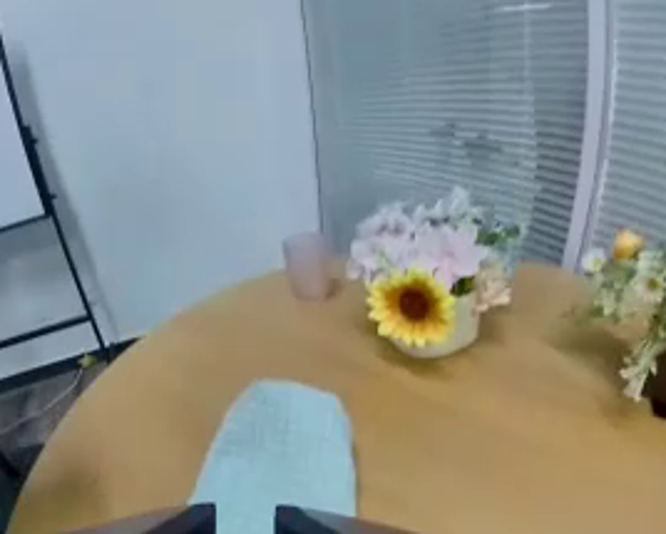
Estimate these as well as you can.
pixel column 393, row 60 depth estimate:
1.100 metres
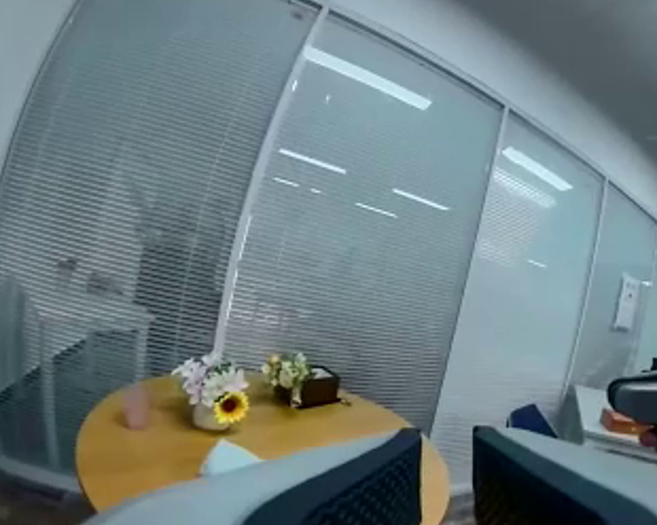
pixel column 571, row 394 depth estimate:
1.794 metres
